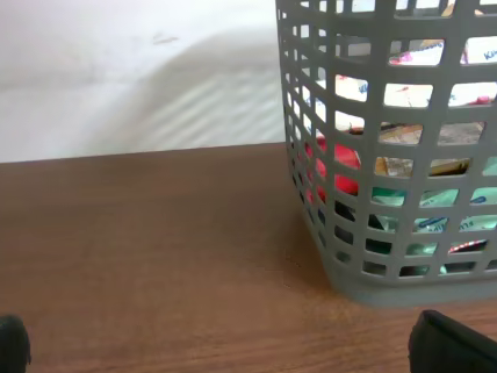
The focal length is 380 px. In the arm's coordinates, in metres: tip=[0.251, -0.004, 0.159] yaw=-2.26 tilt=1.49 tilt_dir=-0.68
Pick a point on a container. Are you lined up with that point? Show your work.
Container: pixel (355, 270)
Going straight down, the gripper lands: below the picture
Gap right in the picture ≈ 0.093 m
Gap up in the picture ≈ 0.162 m
Picture right, in the arm's axes = (cos(yaw), sin(yaw)) = (cos(-2.26), sin(-2.26)) = (-0.636, -0.772)
Picture up, in the arm's axes = (-sin(yaw), cos(yaw)) = (0.772, -0.636)
Move = gap right * picture right + gap up * picture up = 0.093 * (-0.636, -0.772) + 0.162 * (0.772, -0.636) = (0.066, -0.175) m
New position = tip + move = (0.251, -0.004) + (0.066, -0.175) = (0.317, -0.179) m
Length of the move = sqrt(0.066^2 + (-0.175)^2) = 0.187 m
Lined up (within 0.02 m)? 0.187 >= 0.02, so no
